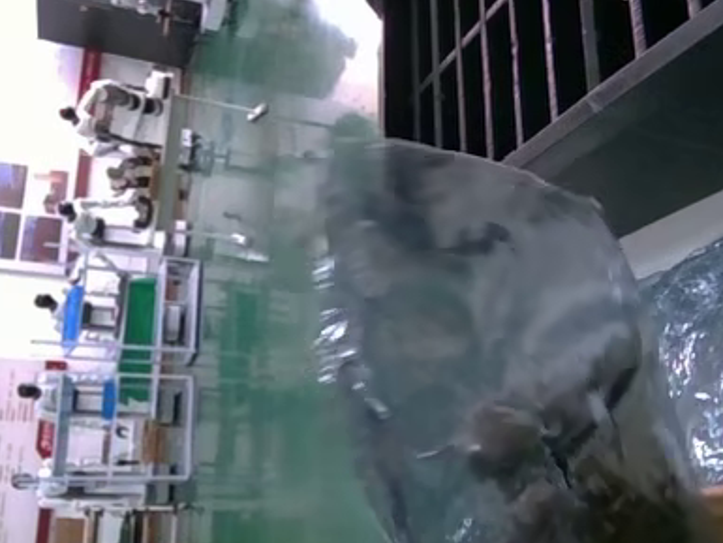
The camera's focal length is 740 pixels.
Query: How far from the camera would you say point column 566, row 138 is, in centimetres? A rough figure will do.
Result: 41 centimetres.
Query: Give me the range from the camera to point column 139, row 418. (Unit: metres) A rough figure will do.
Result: 6.39 metres.
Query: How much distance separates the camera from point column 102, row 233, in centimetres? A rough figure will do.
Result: 669 centimetres.
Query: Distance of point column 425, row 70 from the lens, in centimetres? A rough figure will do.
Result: 67 centimetres.
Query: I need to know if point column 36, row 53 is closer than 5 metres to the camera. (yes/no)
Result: No.
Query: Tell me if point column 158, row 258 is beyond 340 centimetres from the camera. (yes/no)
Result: Yes.
